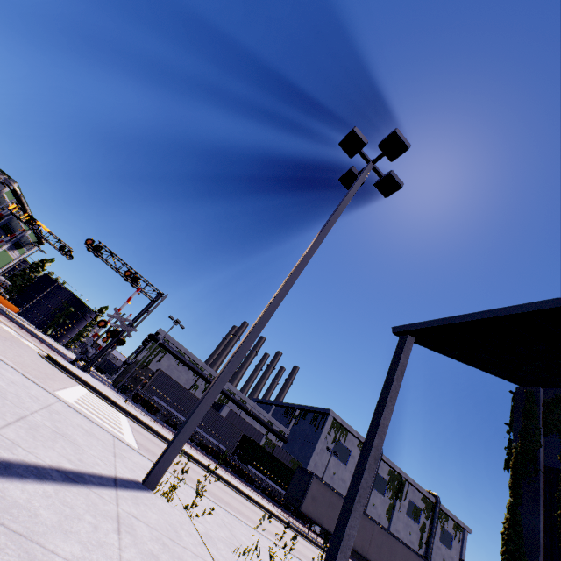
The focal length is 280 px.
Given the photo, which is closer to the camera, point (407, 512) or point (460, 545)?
point (407, 512)

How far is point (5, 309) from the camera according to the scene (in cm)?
4362

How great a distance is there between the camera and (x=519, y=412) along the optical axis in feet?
30.5

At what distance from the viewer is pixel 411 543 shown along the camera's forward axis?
1950 inches

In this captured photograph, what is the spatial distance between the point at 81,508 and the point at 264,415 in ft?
181

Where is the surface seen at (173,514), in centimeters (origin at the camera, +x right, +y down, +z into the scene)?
(-136, 296, 355)

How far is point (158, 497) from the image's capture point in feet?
12.5

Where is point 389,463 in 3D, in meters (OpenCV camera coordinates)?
(19.78, 33.13, 50.84)

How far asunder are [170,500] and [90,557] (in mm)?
2908

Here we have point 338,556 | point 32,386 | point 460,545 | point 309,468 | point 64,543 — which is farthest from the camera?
point 460,545

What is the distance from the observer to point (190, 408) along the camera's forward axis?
31.1 m

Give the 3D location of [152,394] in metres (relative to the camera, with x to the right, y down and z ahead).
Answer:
(-13.57, 12.00, 29.64)

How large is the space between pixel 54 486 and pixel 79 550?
0.75 metres

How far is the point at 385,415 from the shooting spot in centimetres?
598

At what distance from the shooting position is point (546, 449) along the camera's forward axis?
8.30m

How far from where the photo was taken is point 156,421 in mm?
24562

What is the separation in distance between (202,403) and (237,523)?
3.35m

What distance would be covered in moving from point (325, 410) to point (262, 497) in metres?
22.3

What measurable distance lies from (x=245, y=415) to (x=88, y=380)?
3993 cm

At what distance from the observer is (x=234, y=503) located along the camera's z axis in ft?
38.1

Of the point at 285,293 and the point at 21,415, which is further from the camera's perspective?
the point at 285,293

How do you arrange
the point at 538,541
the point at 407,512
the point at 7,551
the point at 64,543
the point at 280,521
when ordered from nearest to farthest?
1. the point at 7,551
2. the point at 64,543
3. the point at 538,541
4. the point at 280,521
5. the point at 407,512

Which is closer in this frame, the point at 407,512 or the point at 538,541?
the point at 538,541
